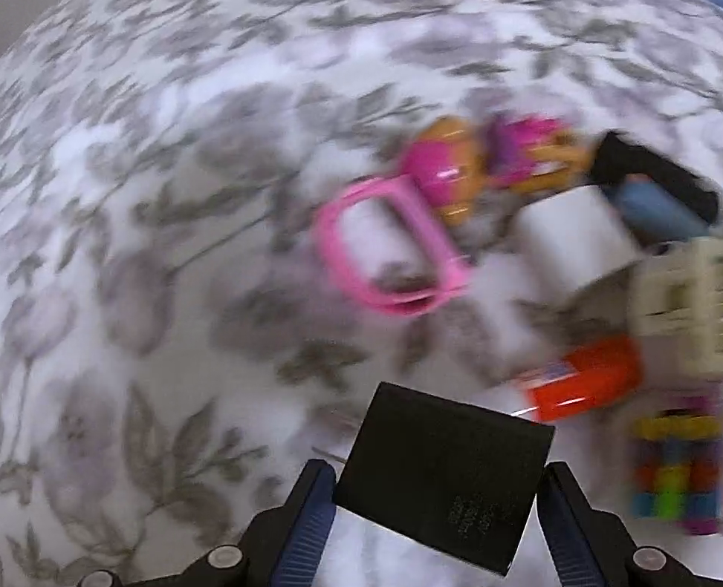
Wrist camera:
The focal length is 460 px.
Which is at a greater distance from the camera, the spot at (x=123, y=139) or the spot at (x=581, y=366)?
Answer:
The spot at (x=123, y=139)
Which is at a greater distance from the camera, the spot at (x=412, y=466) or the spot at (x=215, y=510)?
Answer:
The spot at (x=215, y=510)
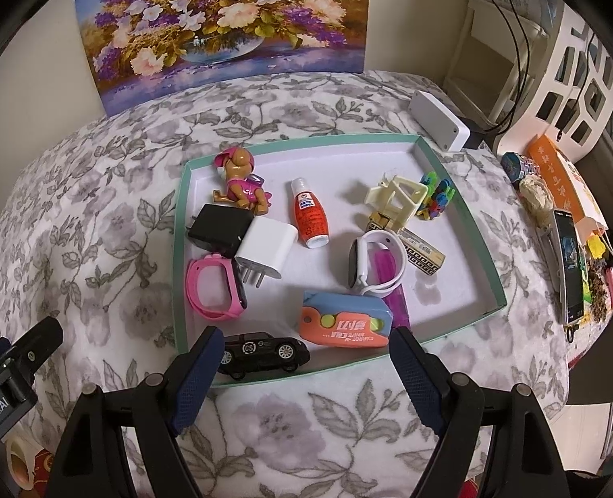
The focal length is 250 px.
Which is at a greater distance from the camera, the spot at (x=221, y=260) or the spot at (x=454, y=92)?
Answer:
The spot at (x=454, y=92)
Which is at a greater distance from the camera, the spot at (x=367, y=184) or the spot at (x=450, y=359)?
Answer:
The spot at (x=367, y=184)
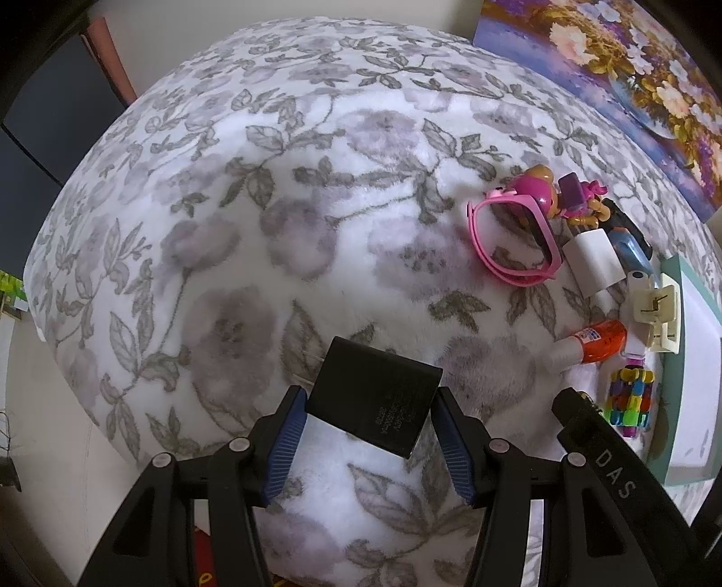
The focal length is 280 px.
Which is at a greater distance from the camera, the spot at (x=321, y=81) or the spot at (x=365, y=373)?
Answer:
The spot at (x=321, y=81)
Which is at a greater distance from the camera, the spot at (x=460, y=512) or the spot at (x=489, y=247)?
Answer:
The spot at (x=489, y=247)
